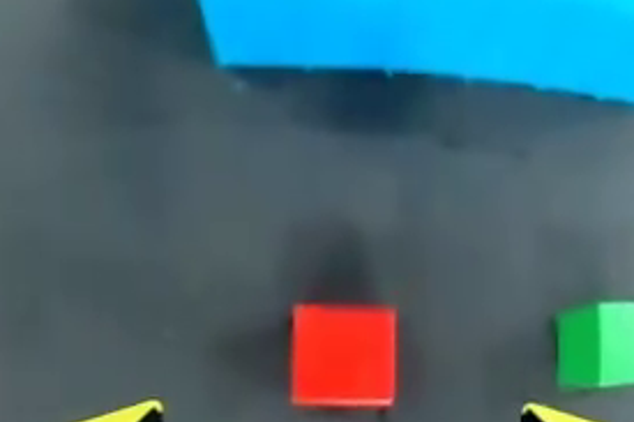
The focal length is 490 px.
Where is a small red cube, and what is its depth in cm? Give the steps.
Pixel: (344, 353)
Opposite edges: (293, 356), (395, 356)
Apparent size = 395 - 293 = 102 px
Physical size ≈ 3.0 cm
Distance = focal length · physical size / apparent size = 490 · 3.0 / 102 = 14.4 cm
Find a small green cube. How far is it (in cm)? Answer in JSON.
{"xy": [609, 342], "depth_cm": 14.7}
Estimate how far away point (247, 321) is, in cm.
17.0
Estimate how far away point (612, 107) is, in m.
0.207
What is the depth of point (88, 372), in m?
0.159
